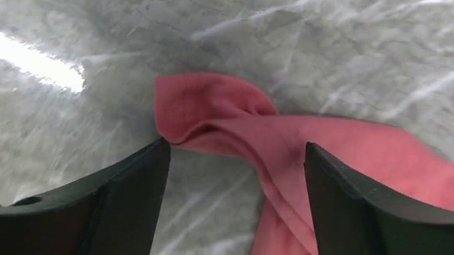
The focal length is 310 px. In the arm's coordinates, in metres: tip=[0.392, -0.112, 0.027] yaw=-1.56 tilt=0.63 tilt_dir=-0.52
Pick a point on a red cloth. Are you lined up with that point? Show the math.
Red cloth: pixel (215, 113)
Spot straight below the gripper: (234, 143)
Gap right in the picture ≈ -0.008 m
Gap up in the picture ≈ 0.016 m
Picture right, in the arm's axes = (cos(yaw), sin(yaw)) = (cos(-1.56), sin(-1.56)) = (0.011, -1.000)
Picture up, in the arm's axes = (-sin(yaw), cos(yaw)) = (1.000, 0.011)
Move = gap right × picture right + gap up × picture up = -0.008 × (0.011, -1.000) + 0.016 × (1.000, 0.011) = (0.016, 0.008) m
Target = tip + move = (0.392, -0.112) + (0.016, 0.008) = (0.408, -0.104) m
Length of the move = √(0.016² + 0.008²) = 0.018 m
Lined up (within 0.02 m)? 0.018 < 0.02, so yes
